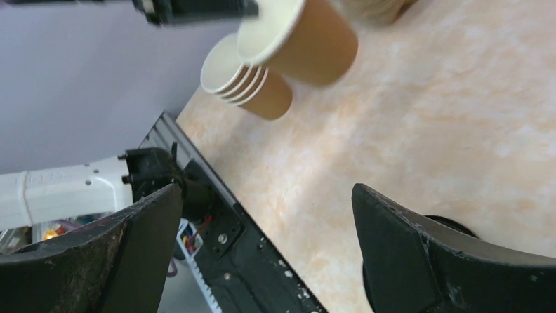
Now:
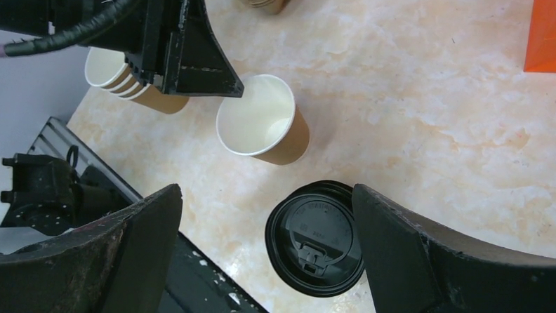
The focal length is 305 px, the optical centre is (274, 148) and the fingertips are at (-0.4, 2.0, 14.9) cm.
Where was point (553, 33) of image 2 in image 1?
out of view
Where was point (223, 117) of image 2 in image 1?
[322, 130]
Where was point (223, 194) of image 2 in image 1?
[315, 209]
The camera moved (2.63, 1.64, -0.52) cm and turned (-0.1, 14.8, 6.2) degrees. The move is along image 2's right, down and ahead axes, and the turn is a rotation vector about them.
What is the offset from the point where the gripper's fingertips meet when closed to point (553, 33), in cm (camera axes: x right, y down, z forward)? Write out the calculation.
Same point in image 1: out of view, so can't triangulate
Estimated depth ~ 23.9 cm
Right of the camera ~ 22.2 cm
Down from the camera ~ -9.2 cm
Offset = (right, down, depth) - fingertips = (22.2, -9.2, 23.9) - (-0.4, 2.0, 14.9) = (22.6, -11.2, 9.0) cm
Would the fingertips close on that exact spot? no
